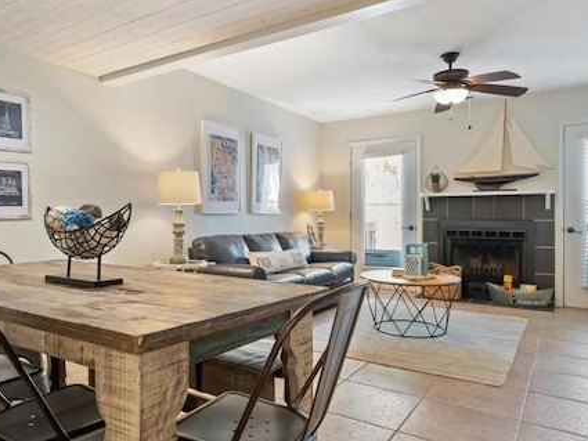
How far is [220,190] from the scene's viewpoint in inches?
195

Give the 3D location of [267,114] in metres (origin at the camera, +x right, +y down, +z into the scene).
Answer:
(-0.35, -1.39, 5.81)

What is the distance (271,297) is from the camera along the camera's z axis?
1.44m

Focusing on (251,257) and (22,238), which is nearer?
(22,238)

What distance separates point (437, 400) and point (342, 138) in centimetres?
484

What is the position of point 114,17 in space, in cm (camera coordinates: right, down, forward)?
(-108, -122, 257)

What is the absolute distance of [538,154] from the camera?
5.81 metres

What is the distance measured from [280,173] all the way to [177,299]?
4.76 meters

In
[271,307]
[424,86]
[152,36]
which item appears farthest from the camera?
[424,86]

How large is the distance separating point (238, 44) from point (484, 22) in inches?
73.7

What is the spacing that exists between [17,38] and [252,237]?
3.04 m

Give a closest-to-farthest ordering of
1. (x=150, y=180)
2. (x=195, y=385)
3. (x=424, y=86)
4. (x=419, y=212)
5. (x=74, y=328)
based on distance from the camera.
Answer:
(x=74, y=328) < (x=195, y=385) < (x=150, y=180) < (x=424, y=86) < (x=419, y=212)

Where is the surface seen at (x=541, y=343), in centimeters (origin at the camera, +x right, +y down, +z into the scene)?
(206, 103, 407)

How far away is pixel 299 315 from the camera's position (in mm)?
1093

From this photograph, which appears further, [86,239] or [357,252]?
[357,252]

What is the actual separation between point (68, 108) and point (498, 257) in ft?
17.5

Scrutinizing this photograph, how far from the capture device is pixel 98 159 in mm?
3651

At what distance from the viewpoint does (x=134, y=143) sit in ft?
13.1

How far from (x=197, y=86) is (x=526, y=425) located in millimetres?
3976

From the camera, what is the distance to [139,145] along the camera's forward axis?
402cm

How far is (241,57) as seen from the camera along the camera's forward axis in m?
4.15

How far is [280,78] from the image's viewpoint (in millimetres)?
4791

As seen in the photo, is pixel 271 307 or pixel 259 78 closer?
pixel 271 307
